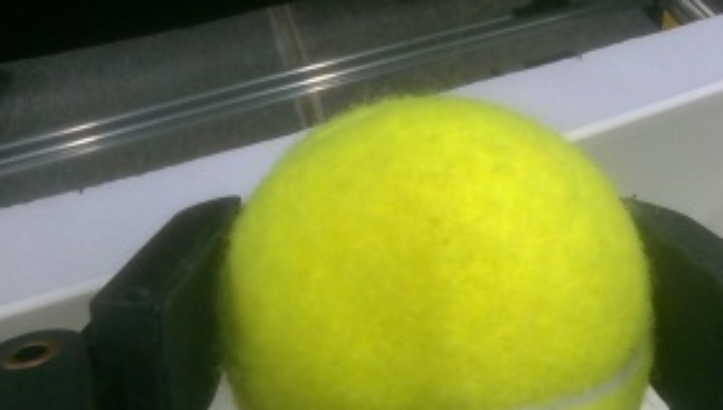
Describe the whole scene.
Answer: A fuzzy yellow-green tennis ball fills much of the view, sitting between two dark gripper fingers. Behind it is a white surface with a straight edge, and beyond that are shiny strips running across a dark grey area.
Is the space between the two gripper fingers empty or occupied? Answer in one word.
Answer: Occupied
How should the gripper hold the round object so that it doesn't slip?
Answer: Keep the fingers on opposite sides of the ball around its middle and squeeze with gentle, even pressure.
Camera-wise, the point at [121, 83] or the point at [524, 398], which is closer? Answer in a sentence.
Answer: The point at [524, 398] is the nearer one.
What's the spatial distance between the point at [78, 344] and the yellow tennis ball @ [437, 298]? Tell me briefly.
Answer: Just about 43 millimeters.
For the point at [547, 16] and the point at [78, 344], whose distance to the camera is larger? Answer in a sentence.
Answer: I think the point at [547, 16].
